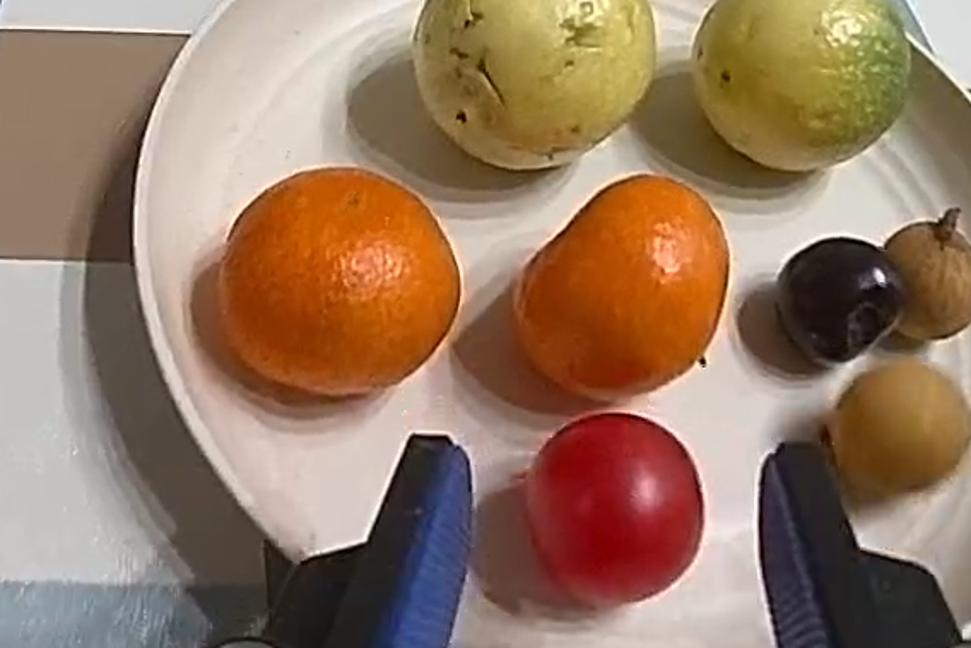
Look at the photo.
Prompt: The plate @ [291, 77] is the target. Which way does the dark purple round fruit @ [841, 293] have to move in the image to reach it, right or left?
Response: Left.

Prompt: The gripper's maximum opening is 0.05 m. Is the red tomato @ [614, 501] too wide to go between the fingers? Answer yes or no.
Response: No.

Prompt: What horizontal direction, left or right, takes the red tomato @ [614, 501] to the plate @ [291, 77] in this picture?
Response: Left.

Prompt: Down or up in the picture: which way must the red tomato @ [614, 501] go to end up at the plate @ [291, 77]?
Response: Up.

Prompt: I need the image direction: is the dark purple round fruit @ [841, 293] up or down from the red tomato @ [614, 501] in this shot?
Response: Up.

